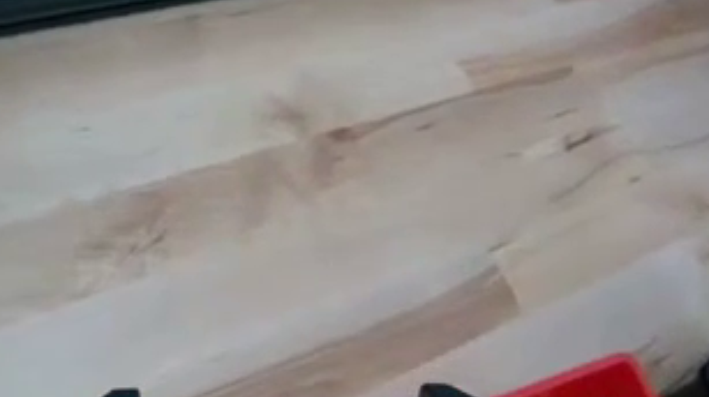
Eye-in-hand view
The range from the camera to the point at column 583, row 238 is 47 cm.
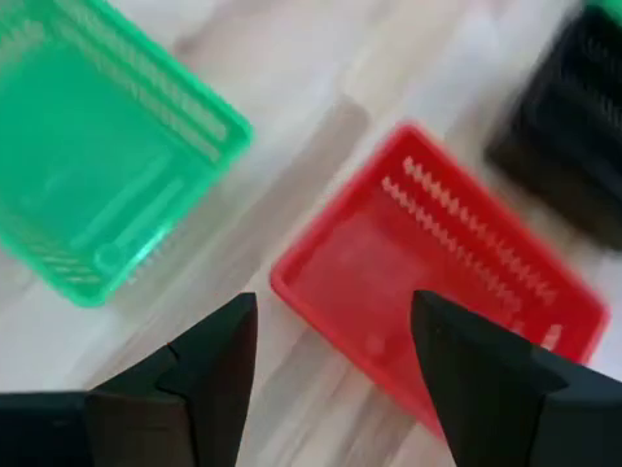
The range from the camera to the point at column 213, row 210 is 25 cm.
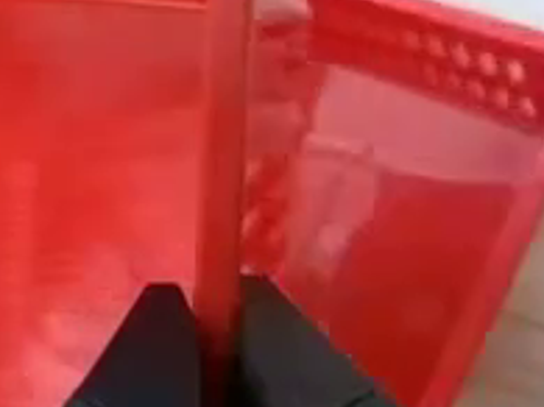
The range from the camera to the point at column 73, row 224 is 16 cm.
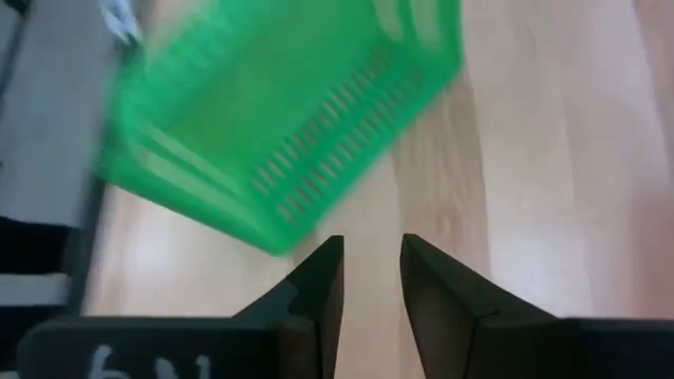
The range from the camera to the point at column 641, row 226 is 16 cm.
